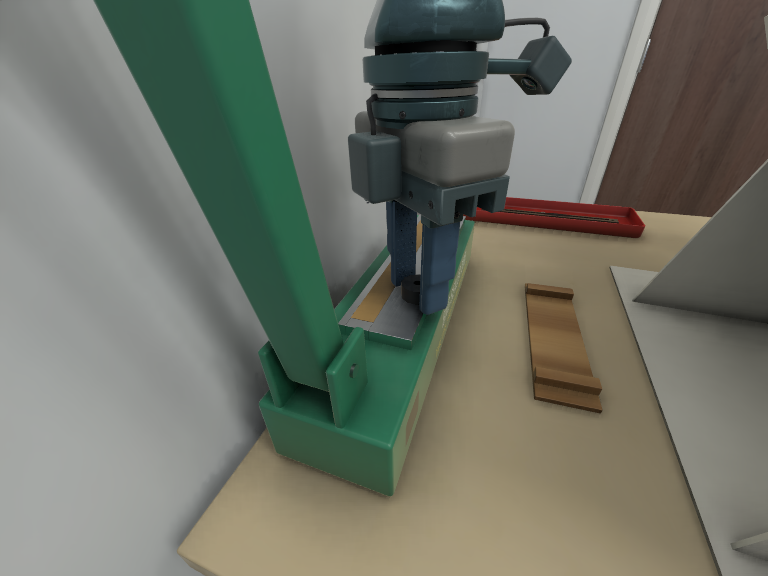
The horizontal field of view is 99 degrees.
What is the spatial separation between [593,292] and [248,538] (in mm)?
421

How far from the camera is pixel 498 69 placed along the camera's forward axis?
0.199 metres

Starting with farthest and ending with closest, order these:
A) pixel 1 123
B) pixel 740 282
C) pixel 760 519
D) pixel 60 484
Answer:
pixel 740 282
pixel 760 519
pixel 60 484
pixel 1 123

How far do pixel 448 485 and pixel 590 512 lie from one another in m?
0.087

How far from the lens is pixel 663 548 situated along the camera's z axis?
0.621ft

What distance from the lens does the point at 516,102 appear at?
4.214 ft

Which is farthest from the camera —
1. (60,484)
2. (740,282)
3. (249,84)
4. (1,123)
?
(740,282)

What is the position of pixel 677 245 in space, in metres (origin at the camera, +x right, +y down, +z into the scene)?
(0.445, -0.064, 0.500)

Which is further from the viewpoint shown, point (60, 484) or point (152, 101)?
point (60, 484)

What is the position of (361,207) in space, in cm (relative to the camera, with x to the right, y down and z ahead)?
(-2.8, -10.0, 41.0)

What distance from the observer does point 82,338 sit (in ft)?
0.488

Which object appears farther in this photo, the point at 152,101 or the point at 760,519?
the point at 760,519

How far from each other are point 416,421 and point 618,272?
0.360m

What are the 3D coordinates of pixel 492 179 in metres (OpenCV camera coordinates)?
(0.059, -0.059, 0.180)

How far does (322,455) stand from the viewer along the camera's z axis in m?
0.212

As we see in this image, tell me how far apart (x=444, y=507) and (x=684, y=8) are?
1.556 metres

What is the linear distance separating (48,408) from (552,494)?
0.907ft

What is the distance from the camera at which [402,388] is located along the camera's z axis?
212 mm

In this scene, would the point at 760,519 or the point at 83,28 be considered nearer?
the point at 83,28

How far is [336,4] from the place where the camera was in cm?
28.7

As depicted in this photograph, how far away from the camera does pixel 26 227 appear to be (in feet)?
0.410

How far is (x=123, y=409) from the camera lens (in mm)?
172
